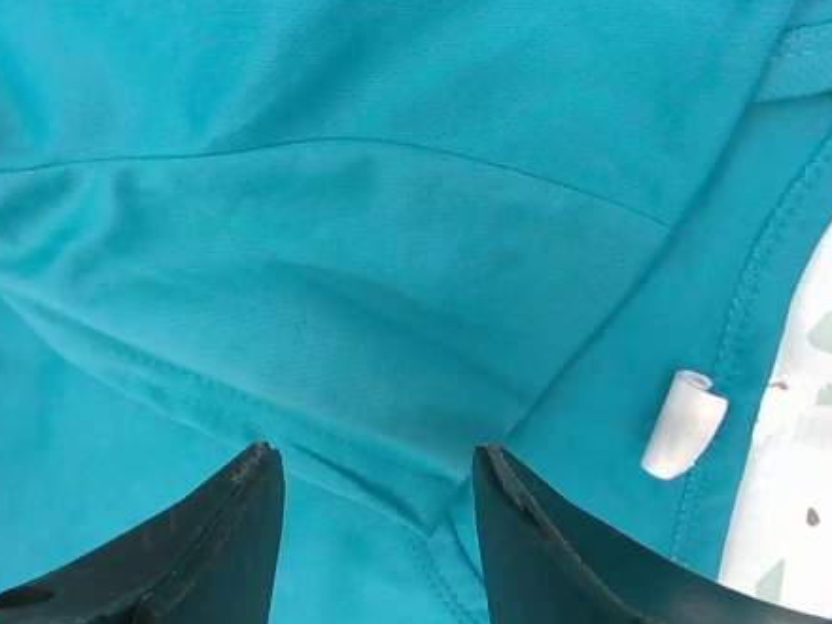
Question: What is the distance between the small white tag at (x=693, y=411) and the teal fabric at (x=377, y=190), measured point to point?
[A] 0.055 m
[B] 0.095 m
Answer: B

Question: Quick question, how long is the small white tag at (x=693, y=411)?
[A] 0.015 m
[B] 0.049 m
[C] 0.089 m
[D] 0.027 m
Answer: D

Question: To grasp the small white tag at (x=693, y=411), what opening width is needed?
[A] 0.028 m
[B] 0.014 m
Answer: B

